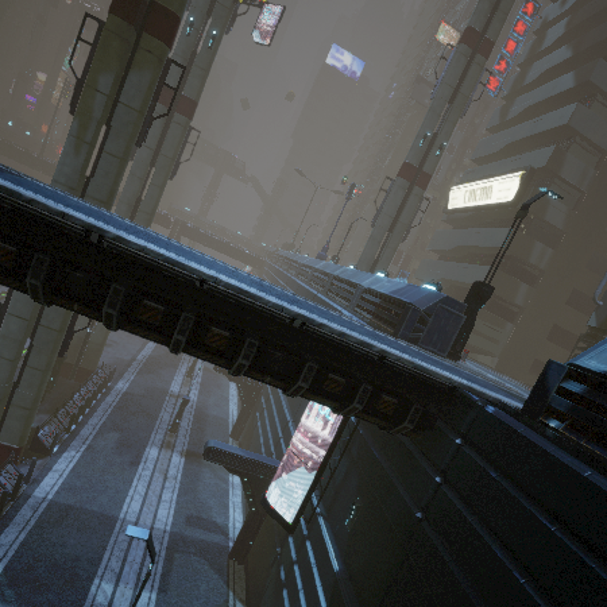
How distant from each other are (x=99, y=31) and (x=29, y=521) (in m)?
18.2

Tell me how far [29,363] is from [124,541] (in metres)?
8.17

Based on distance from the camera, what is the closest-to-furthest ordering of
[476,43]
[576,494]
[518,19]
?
[576,494], [476,43], [518,19]

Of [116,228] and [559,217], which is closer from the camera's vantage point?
[116,228]

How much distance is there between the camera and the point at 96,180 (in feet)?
55.8

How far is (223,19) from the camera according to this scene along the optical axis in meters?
26.8

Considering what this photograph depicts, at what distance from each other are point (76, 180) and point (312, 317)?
43.7ft

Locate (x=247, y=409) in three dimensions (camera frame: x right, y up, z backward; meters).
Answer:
(-3.91, -7.55, -29.86)

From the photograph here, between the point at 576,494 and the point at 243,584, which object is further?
the point at 243,584

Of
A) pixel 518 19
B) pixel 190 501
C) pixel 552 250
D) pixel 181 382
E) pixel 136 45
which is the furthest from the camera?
pixel 518 19

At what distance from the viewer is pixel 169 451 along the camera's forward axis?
81.4ft

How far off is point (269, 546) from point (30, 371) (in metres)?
11.9

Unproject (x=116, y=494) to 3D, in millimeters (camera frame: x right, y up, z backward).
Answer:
(-8596, -8854, -19318)

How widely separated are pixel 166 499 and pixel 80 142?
52.4 feet

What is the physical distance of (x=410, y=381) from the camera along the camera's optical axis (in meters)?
9.19

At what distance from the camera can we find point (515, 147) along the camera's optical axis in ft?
120

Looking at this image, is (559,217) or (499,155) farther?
(499,155)

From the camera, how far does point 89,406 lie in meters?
25.7

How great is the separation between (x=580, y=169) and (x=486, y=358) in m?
14.6

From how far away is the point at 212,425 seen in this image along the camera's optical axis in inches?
1208

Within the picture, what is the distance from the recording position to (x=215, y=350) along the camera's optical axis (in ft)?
29.2

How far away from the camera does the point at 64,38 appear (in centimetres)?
7972

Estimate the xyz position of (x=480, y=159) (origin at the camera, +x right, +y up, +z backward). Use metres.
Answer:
(16.33, 12.96, -40.73)
